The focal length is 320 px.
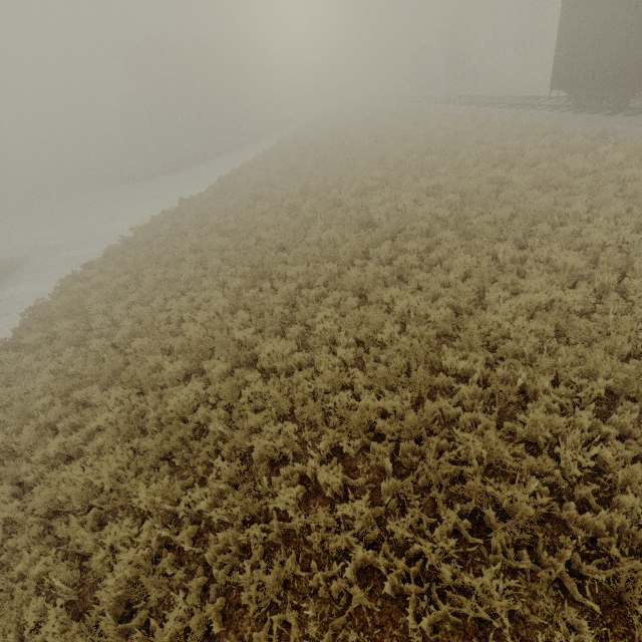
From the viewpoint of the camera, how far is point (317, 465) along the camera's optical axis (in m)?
5.00

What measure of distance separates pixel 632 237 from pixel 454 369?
558 centimetres

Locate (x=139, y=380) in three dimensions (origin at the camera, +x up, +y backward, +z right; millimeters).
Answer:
(-1475, -7934, -4475)

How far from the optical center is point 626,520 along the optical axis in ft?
11.5

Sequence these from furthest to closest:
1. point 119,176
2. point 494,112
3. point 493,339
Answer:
point 119,176 → point 494,112 → point 493,339

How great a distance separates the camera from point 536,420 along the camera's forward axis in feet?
15.5

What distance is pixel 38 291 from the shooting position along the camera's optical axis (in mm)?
16984

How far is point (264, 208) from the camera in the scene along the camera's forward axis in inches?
689

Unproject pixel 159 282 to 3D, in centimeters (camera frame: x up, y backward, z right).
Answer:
(149, -1239, -621)

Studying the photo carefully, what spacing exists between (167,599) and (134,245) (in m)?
17.0

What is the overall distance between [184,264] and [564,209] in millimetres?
12963

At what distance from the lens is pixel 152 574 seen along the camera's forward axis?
460 cm

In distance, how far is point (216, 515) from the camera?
4594 mm

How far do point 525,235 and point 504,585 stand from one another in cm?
894

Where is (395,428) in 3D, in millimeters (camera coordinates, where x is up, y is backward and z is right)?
(-1695, -5047, 1175)

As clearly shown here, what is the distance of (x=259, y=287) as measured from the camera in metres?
10.4

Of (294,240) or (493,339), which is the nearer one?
(493,339)

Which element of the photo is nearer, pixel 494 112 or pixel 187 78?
pixel 494 112

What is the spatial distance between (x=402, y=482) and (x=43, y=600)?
516 cm

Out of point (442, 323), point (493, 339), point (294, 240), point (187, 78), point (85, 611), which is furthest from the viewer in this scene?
point (187, 78)

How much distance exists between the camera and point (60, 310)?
1332 cm

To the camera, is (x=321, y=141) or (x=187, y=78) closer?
(x=321, y=141)
